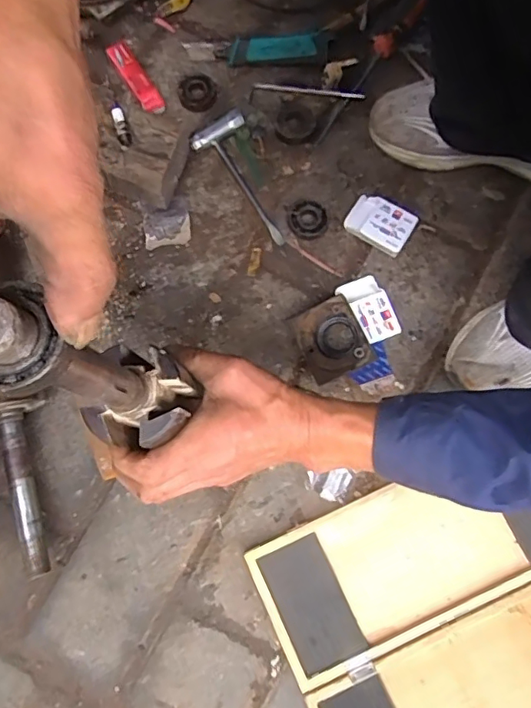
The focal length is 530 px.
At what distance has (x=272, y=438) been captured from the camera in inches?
15.68

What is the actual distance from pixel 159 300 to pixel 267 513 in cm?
26.8

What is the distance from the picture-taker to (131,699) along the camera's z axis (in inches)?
21.83

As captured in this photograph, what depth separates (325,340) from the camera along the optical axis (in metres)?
0.613

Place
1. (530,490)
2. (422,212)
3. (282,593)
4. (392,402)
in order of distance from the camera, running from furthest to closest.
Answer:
1. (422,212)
2. (282,593)
3. (392,402)
4. (530,490)

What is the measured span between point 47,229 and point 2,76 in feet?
0.153

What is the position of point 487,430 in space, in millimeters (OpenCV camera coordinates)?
(154, 52, 376)

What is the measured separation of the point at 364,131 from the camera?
0.660 m

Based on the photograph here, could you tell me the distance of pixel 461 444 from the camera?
1.242ft

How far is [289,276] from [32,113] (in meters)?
0.478

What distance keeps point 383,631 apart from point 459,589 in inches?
3.53

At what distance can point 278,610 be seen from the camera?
0.543 meters

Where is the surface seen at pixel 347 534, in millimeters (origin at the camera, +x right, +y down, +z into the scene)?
(85, 188, 566)

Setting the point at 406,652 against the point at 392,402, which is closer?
the point at 392,402

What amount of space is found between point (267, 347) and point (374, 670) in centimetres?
34.5

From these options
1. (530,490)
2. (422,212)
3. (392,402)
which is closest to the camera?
(530,490)

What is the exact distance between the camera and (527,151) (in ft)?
1.832

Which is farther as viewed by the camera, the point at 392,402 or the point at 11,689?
the point at 11,689

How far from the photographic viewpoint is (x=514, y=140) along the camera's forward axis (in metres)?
0.536

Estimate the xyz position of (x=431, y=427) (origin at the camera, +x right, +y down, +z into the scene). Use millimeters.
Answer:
(118, 52, 386)

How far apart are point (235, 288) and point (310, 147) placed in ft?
0.676

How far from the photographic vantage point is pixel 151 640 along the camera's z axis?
56.3cm

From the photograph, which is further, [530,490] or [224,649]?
[224,649]
